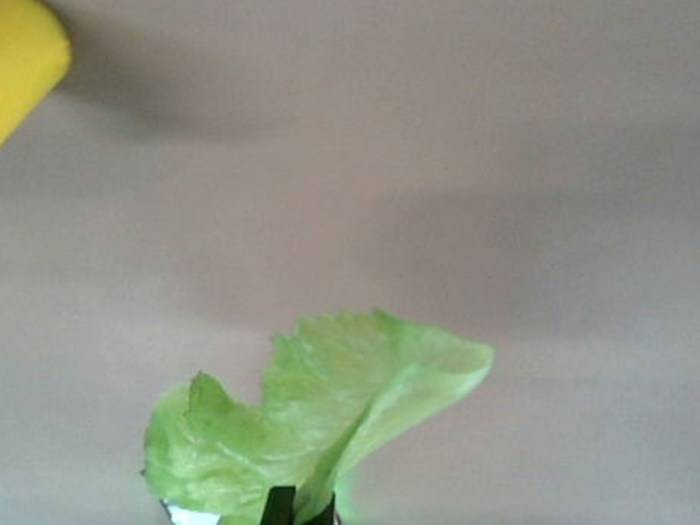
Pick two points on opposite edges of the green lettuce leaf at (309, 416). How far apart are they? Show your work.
Real size: about 9.5 cm
Edges: (161, 497), (456, 336)
Size in pixels = sqrt((456 - 161)^2 + (497 - 336)^2) = 336 px
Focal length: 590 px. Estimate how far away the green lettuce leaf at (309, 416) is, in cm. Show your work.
Depth = focal length * real size / size in pixels = 590 * 9.5 / 336 = 16.7 cm
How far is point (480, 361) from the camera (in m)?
0.15
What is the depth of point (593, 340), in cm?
41.1
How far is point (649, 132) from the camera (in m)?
0.29
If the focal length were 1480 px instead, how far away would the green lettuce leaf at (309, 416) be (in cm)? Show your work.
Depth = focal length * real size / size in pixels = 1480 * 9.5 / 336 = 41.8 cm
